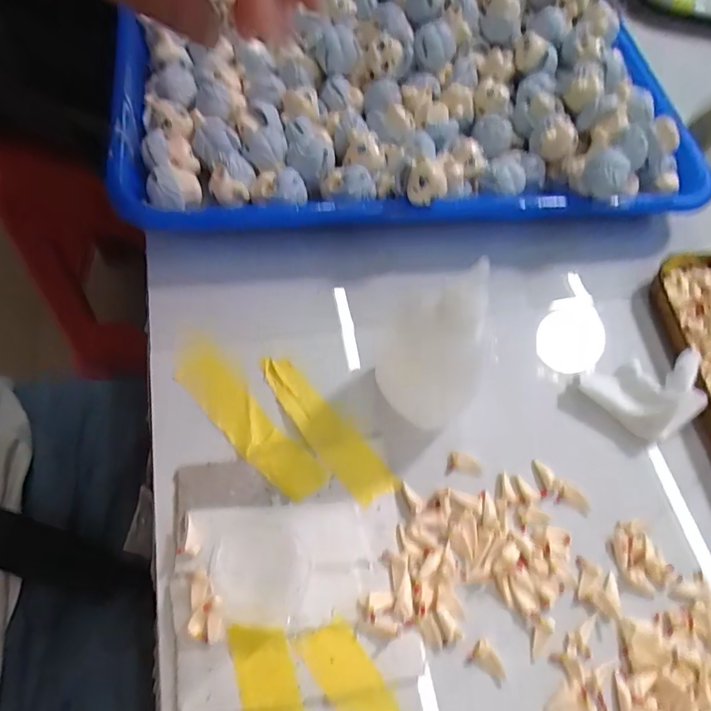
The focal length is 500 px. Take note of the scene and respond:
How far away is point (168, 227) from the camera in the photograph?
0.803ft

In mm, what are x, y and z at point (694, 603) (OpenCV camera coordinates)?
(143, 105, 202)

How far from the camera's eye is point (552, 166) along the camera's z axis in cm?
28.7

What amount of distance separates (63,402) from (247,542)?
27.8 cm

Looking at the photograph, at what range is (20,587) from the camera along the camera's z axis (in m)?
0.29

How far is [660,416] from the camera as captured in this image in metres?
0.23

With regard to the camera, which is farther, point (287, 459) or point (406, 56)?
point (406, 56)

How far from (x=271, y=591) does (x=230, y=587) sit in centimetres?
1.6

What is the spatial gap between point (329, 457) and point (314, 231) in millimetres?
120

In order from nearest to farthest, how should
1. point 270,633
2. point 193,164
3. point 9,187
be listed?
point 270,633 → point 193,164 → point 9,187

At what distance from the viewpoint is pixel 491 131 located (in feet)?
0.95

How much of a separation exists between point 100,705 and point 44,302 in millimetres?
672

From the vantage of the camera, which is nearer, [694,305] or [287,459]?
[287,459]

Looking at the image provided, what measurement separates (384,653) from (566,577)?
83 mm

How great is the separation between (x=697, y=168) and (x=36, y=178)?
28.09 inches

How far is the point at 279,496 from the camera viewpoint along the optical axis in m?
0.20

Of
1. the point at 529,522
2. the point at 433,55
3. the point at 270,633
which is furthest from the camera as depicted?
the point at 433,55

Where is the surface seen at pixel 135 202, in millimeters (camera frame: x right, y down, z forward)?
(-105, -72, 241)

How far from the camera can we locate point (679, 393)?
227 mm

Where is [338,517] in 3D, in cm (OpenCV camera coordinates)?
(-0.7, 6.7, 20.0)

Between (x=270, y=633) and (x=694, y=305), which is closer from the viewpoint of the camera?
(x=270, y=633)

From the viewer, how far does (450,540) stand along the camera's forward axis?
0.670 feet

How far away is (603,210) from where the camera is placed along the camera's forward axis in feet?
0.90
